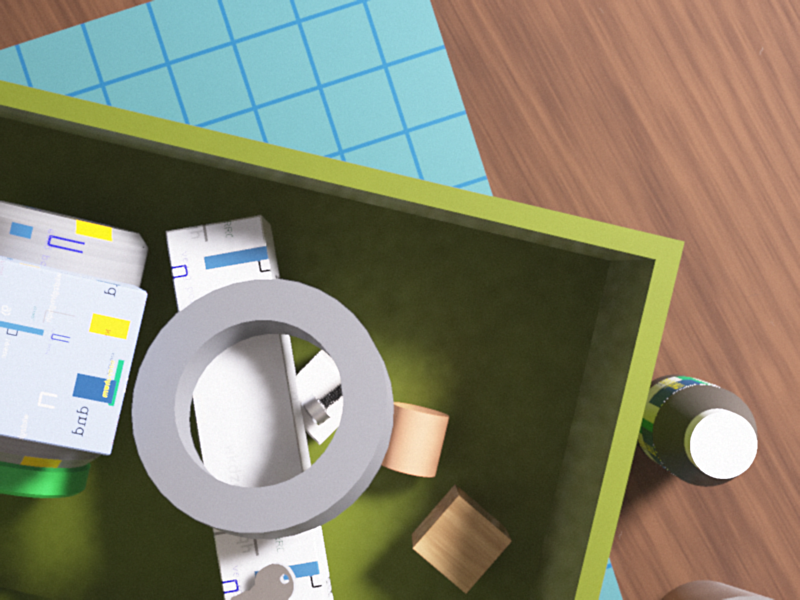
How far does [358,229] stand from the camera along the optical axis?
701mm

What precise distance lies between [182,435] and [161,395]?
0.066 feet

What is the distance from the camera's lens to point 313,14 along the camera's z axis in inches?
27.59

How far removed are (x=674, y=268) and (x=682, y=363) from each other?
13.6 centimetres

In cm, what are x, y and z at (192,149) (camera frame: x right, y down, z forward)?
(-9.0, -6.5, 58.2)

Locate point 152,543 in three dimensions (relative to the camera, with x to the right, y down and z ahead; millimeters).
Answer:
(-130, 128, 703)

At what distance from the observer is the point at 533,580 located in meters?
0.706

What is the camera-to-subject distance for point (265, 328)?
61.9cm

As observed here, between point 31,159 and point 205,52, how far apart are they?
0.106 m

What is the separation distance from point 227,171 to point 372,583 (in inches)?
9.01

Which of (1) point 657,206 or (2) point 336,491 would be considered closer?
(2) point 336,491

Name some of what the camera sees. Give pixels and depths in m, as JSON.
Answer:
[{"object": "bolt", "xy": [321, 405], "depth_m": 0.657}, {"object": "cylinder", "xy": [415, 440], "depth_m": 0.674}]

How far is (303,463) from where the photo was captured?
0.636m

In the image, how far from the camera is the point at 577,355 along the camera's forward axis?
70.4 centimetres

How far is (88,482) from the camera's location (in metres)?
0.702

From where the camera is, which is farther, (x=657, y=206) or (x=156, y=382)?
(x=657, y=206)

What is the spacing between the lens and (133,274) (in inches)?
25.37

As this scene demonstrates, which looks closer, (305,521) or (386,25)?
(305,521)
